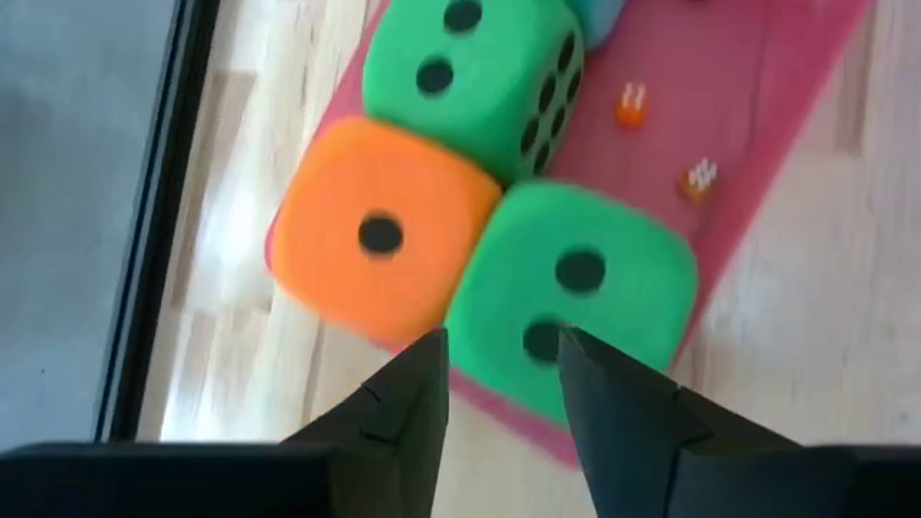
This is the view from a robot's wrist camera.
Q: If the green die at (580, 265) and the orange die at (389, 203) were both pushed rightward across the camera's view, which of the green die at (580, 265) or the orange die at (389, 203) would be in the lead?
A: the green die
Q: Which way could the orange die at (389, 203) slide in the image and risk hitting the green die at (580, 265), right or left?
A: right
